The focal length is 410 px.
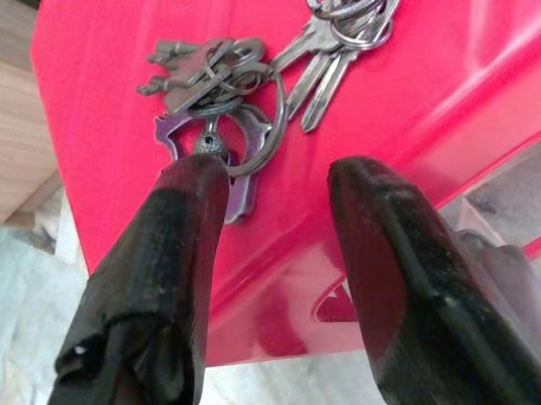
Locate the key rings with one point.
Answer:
(253, 86)

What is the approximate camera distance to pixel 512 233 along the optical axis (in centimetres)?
48.3

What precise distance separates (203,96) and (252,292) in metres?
0.071

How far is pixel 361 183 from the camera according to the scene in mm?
89

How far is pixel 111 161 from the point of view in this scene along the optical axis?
20.4 cm

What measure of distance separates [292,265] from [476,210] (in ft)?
1.475

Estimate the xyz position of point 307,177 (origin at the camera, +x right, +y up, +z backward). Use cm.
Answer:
(1.1, 0.8, -12.8)

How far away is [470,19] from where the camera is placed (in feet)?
0.336

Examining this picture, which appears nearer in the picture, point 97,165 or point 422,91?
point 422,91

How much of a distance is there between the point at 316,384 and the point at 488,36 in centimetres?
58.1

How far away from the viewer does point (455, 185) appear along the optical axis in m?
0.141

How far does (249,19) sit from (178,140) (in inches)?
2.20

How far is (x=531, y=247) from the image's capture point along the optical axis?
41.6 cm

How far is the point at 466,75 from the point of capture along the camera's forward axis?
10.2 centimetres

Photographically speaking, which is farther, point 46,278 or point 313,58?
point 46,278

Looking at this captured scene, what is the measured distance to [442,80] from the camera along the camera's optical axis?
0.105 metres

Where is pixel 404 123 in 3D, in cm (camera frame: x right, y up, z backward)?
(3.6, 2.2, -11.0)

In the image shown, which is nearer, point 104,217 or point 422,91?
point 422,91
